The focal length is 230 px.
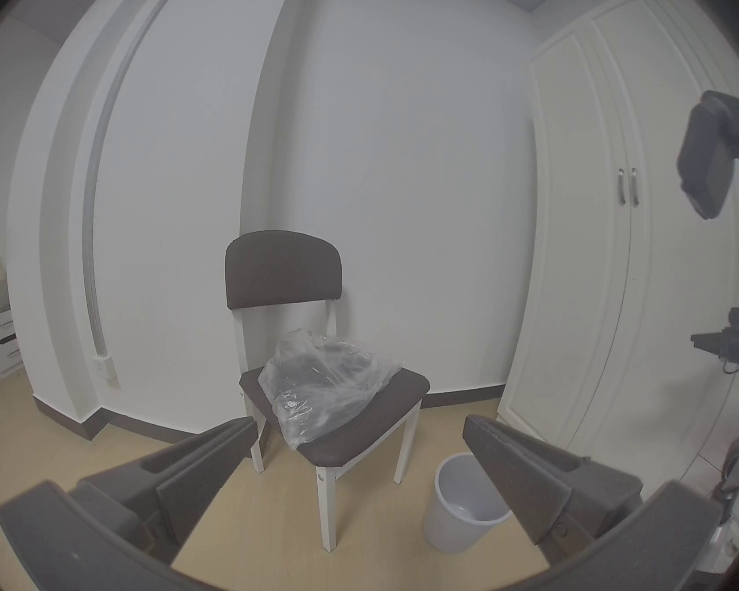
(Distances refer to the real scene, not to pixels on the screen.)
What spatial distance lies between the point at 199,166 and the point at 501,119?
1.328 metres

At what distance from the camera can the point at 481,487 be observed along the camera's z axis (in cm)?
50.3

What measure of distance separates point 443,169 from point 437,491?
112.5cm

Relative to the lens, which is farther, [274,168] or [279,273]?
[274,168]

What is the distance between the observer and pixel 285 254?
0.601m

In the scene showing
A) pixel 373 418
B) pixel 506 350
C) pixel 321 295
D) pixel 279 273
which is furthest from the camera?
pixel 506 350

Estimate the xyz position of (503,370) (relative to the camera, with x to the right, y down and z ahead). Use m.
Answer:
(0.776, 0.425, 1.159)

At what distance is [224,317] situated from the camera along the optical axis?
0.580 metres

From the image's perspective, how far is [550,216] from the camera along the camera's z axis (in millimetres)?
716

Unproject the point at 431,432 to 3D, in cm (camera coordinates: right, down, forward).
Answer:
(28.8, 61.9, 91.5)

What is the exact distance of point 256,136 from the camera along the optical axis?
561mm

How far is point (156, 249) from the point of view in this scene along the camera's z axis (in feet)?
1.664

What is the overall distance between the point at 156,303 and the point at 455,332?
1.201 m

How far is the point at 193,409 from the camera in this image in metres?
0.604

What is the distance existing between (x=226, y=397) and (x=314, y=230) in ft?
2.234

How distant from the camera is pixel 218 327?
581 millimetres

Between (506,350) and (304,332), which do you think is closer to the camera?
(304,332)

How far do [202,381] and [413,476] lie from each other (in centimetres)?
80.9

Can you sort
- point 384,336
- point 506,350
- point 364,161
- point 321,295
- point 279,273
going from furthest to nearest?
point 506,350 → point 384,336 → point 364,161 → point 321,295 → point 279,273

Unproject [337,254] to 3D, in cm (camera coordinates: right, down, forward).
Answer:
(-10.8, -14.0, 75.5)

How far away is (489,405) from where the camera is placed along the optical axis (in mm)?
1113

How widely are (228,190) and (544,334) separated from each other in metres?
1.156
